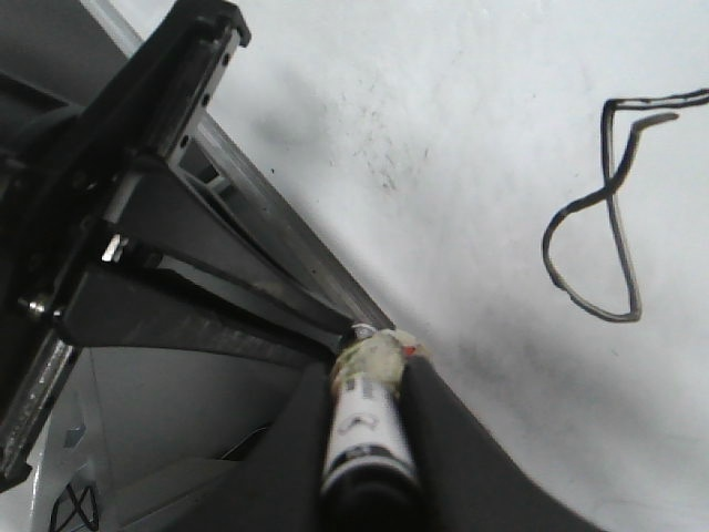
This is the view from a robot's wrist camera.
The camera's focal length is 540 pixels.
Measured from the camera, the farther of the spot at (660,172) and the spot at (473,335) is the spot at (473,335).
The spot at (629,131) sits seventeen centimetres from the camera.
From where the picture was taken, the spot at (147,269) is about fifteen centimetres away.
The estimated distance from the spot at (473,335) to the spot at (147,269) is thirteen centimetres.
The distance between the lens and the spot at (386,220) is twenty-five centimetres.
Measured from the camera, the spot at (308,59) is twenty-six centimetres away.
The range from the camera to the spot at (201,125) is thirty-four centimetres.
